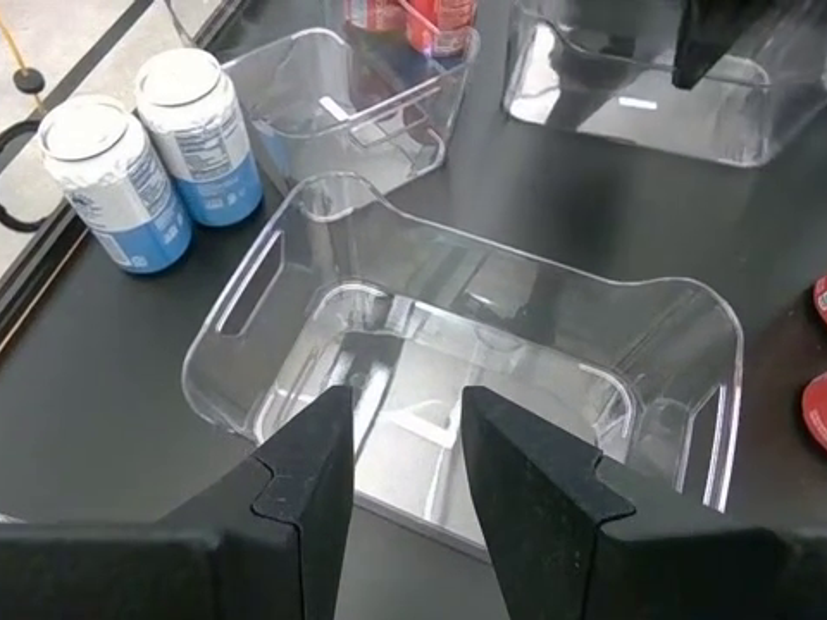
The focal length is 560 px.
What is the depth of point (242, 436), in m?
0.36
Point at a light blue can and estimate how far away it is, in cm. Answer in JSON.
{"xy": [190, 111], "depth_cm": 35.3}
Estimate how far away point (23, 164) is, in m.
1.60
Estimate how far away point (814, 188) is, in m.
0.45
